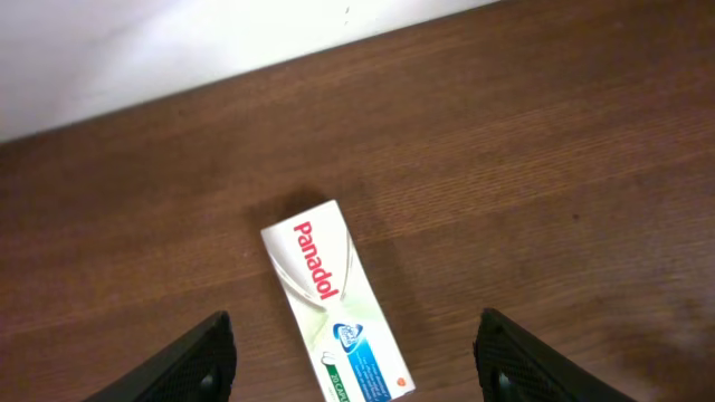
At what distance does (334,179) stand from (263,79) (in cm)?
10.0

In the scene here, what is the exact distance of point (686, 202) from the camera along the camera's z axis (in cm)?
23.5

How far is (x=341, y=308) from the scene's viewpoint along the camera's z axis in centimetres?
21.6

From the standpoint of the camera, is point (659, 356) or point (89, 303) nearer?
point (659, 356)

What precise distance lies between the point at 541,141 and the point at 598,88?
0.06 meters

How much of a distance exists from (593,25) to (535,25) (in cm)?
4.1

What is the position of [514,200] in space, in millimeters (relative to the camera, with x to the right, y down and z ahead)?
(105, -1, 246)

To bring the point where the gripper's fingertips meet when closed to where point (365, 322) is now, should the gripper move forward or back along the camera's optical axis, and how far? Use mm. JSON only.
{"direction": "forward", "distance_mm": 119}

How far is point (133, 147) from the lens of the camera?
0.28m

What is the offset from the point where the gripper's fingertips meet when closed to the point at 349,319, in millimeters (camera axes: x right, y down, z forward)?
(-5, 36, 119)

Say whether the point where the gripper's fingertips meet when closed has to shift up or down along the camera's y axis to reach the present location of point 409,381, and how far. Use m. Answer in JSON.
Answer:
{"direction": "down", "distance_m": 0.070}

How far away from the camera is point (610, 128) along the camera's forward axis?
0.814ft

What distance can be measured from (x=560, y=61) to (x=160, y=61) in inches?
11.28

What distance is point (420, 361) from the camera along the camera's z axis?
234 millimetres

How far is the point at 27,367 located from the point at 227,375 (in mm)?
280

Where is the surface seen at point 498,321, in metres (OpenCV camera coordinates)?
(0.032, 0.028, 0.084)

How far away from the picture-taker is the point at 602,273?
23.2 cm

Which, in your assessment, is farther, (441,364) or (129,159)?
(129,159)

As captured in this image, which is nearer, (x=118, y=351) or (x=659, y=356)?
(x=659, y=356)

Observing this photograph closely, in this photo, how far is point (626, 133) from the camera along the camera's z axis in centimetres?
24.7

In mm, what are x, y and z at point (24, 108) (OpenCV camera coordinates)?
(-247, -69, 265)

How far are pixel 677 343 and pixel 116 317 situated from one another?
0.37m

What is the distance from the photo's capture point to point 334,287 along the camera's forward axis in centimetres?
21.8

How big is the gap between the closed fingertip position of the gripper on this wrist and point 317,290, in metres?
0.13

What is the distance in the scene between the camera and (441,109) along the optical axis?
0.865ft
